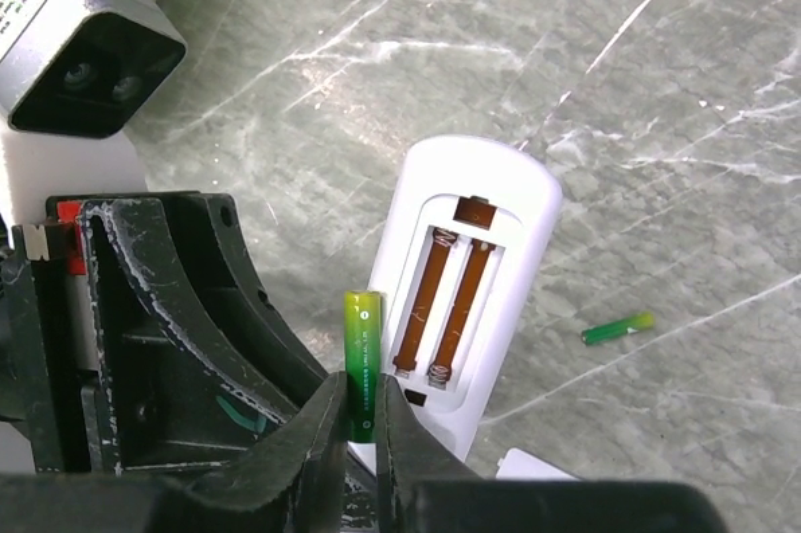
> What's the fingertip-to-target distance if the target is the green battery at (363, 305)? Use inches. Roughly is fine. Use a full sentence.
Right now, the green battery at (363, 305) is 1 in from the gripper tips.
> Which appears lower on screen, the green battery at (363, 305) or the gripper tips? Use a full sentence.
In the photo, the gripper tips appear lower than the green battery at (363, 305).
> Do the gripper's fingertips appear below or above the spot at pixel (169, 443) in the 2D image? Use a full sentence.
The gripper's fingertips appear above the spot at pixel (169, 443) in the 2D image.
